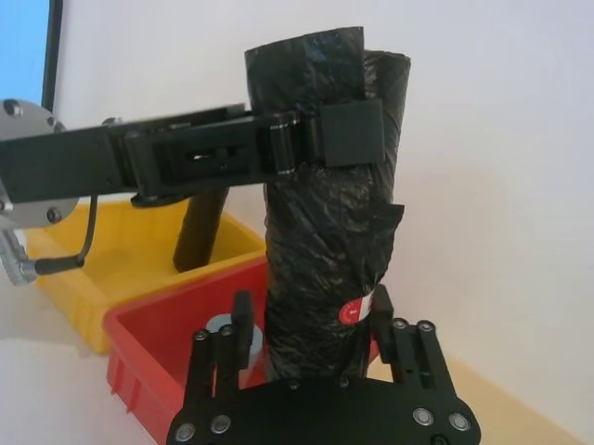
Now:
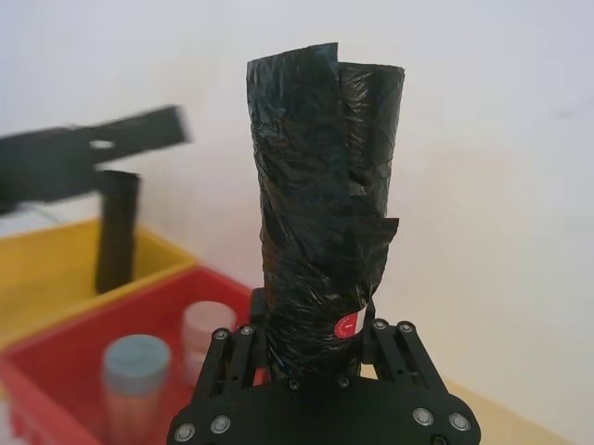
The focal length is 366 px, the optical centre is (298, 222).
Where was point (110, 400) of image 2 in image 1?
hidden
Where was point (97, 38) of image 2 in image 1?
[208, 24]
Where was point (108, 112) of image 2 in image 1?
[205, 96]
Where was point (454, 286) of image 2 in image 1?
[557, 317]
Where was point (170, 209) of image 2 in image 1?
[254, 198]
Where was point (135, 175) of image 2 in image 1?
hidden
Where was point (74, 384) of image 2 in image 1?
[161, 353]
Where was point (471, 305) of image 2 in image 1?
[575, 341]
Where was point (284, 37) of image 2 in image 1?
[407, 39]
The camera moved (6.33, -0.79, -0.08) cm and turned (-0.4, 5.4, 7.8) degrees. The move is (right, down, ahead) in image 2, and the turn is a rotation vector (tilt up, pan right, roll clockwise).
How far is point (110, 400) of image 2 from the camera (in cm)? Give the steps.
Same point in image 1: hidden, so can't triangulate
Depth by eye ≈ 28.4 cm
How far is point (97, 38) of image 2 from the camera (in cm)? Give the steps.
Same point in image 1: (208, 24)
Lens distortion: small
Without the rotation = (208, 24) rotated by (0.4, -5.4, -7.8) degrees = (143, 31)
Parallax in x = 143 - 97 = 46 px
Pixels from centre = 143 - 298 = -155 px
Depth = (focal length × move right - pixels from centre × move ahead) / parallax = (366 × 6.33 - (-155) × (-0.08)) / 46 = (2316.78 - 12.4) / 46 = 2304.38 / 46 = 50.1 cm
